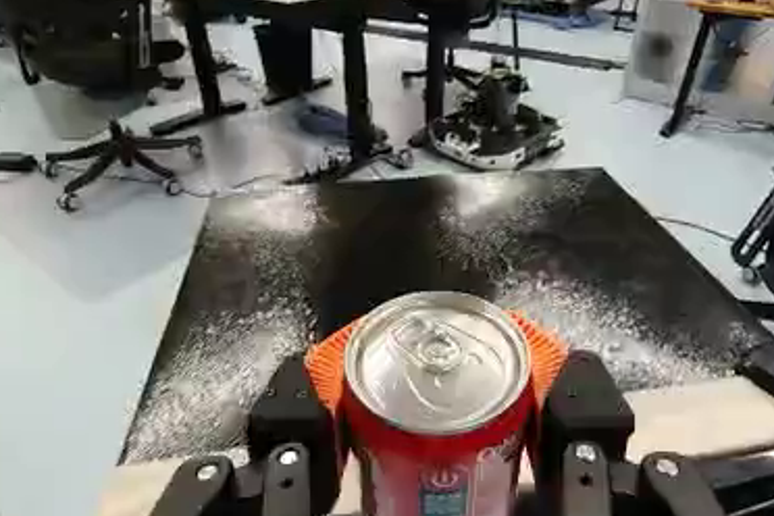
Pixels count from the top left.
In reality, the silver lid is 0.055 m wide.
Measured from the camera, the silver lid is 0.142 m away.
